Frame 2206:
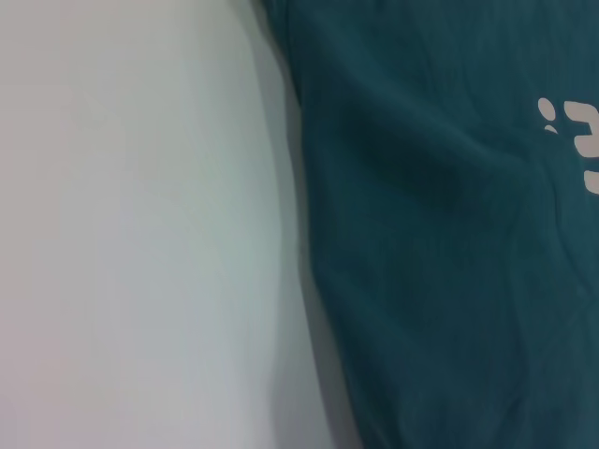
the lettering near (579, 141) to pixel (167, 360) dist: 25.1 cm
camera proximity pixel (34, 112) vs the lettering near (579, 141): pixel (34, 112)
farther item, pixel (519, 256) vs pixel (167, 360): pixel (519, 256)
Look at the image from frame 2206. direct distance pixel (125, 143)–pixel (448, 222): 13.3 cm
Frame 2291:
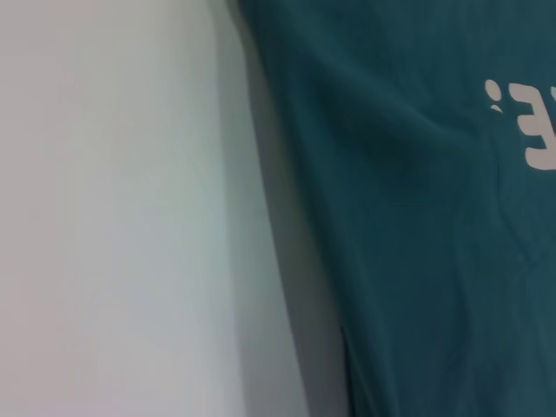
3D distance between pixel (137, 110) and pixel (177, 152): 2.2 cm
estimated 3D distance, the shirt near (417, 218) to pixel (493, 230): 5.1 cm
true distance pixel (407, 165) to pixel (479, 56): 11.5 cm
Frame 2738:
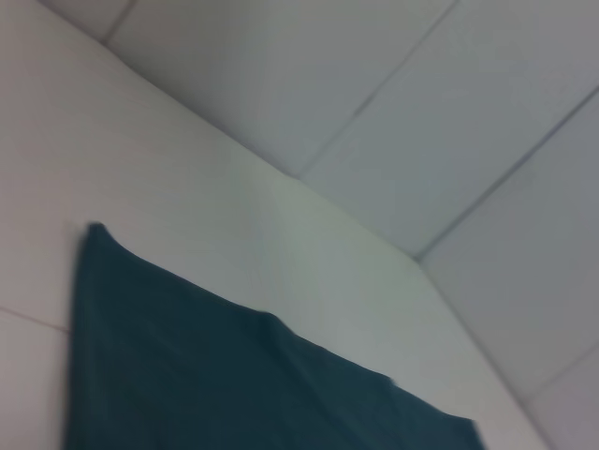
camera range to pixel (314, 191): 107.8 cm
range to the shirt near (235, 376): 43.7 cm
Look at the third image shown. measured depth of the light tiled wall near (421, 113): 104.2 cm
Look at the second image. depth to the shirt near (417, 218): 24.3 cm
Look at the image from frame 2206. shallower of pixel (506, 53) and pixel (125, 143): pixel (125, 143)
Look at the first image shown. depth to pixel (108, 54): 20.9 cm
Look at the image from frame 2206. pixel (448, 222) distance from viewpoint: 24.0 cm
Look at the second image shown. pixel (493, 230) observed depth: 26.8 cm
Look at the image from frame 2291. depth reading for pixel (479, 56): 31.1 cm
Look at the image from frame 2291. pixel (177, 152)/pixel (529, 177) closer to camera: pixel (177, 152)
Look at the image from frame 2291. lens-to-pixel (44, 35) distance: 19.8 cm
